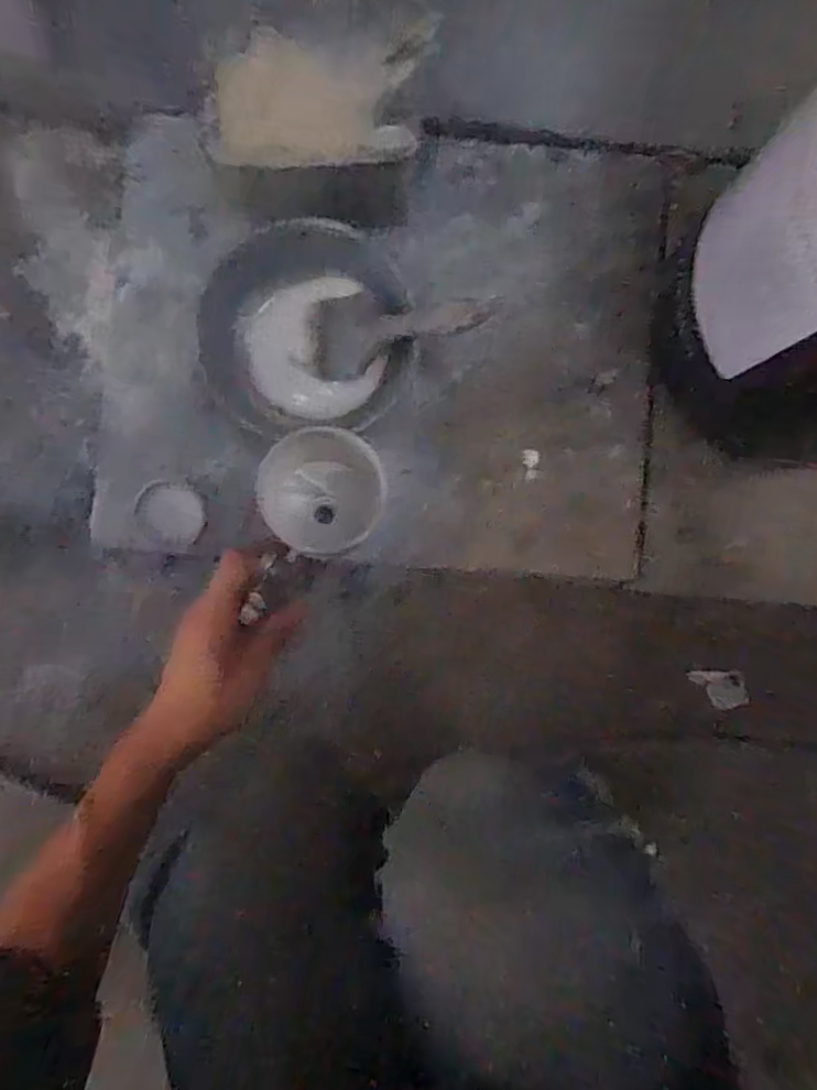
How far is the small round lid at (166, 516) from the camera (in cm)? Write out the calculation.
Edge pixels: (134, 515), (206, 515)
Real size ≈ 6.4 cm
Apparent size = 206 - 134 = 72 px
Focal length ≈ 630 px
Depth = focal length * real size / apparent size = 630 * 6.4 / 72 = 56.0 cm
